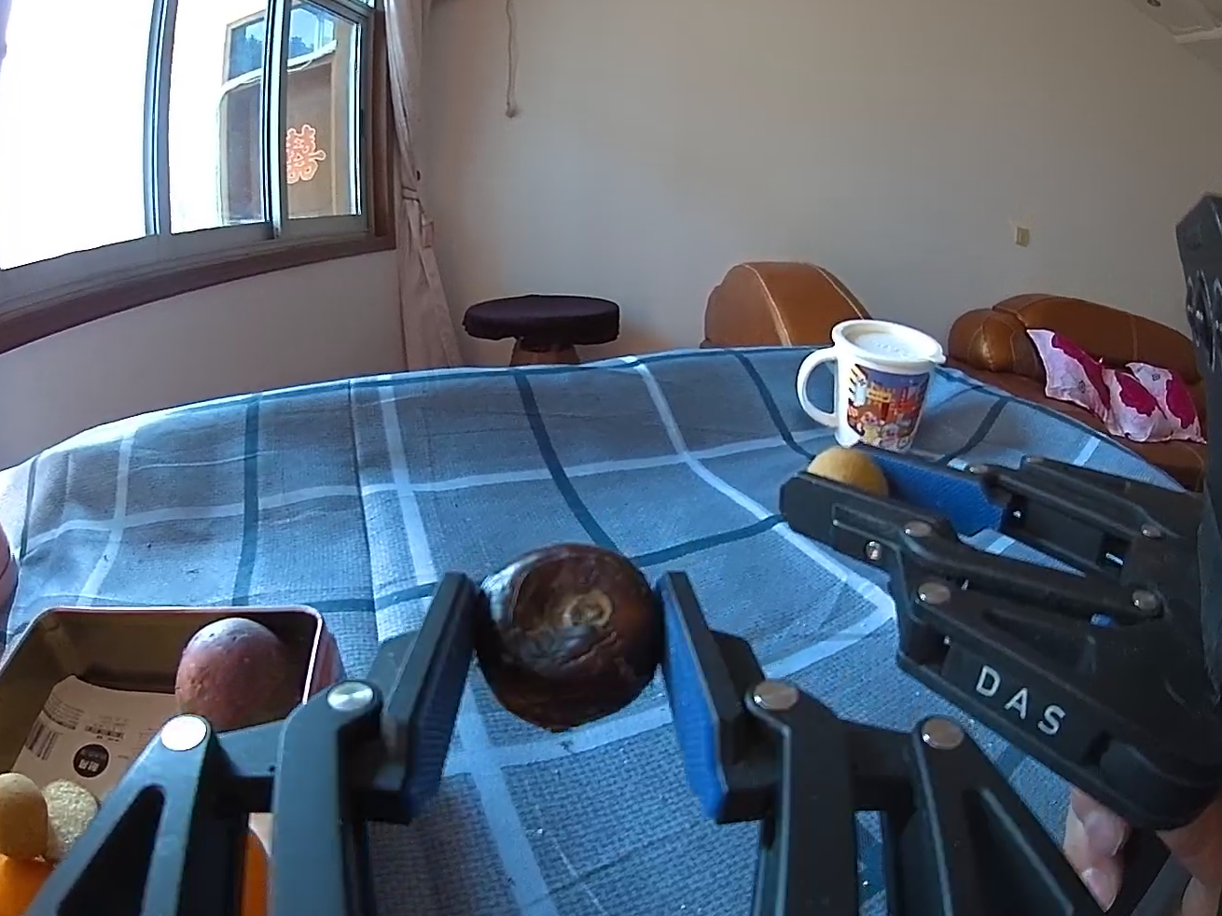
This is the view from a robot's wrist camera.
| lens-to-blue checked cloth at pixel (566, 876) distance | 0.138 m. |
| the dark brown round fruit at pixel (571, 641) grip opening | 0.037 m. |
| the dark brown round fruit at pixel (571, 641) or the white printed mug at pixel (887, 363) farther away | The white printed mug. |
